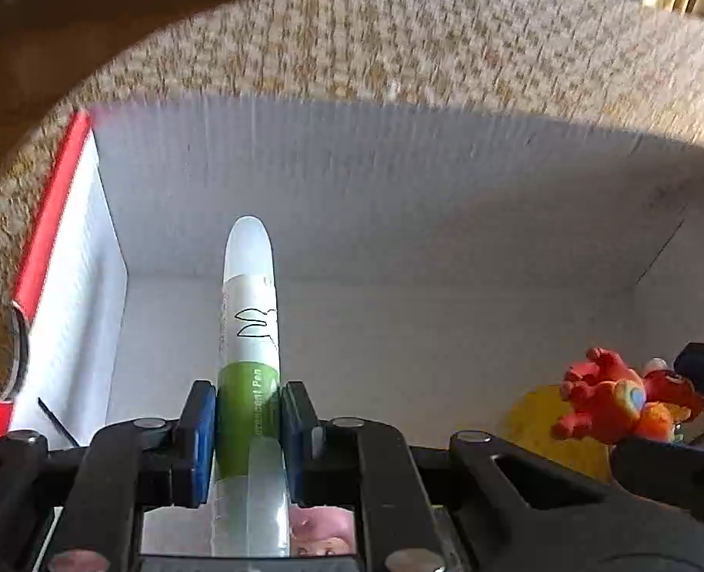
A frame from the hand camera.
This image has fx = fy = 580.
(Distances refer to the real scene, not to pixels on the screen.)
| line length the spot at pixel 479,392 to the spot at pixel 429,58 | 27cm |
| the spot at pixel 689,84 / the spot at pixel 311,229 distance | 45cm |
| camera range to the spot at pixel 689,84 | 47cm |
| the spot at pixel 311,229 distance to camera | 25cm |
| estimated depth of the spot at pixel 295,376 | 25cm |
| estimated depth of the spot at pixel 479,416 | 25cm |
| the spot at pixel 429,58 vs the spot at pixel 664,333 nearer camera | the spot at pixel 664,333 |
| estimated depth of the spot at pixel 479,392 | 26cm |
